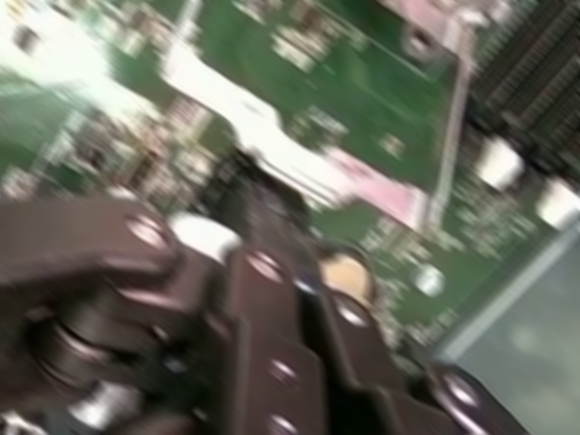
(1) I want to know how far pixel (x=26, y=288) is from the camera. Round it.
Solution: 9 cm
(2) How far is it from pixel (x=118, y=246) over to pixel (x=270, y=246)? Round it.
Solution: 4 cm
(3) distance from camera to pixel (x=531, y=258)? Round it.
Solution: 23 cm
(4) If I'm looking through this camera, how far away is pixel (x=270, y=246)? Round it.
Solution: 14 cm
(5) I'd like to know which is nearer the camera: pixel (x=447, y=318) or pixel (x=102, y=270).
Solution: Pixel (x=102, y=270)
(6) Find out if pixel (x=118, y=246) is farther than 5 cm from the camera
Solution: Yes
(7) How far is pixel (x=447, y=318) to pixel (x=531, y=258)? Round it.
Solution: 3 cm
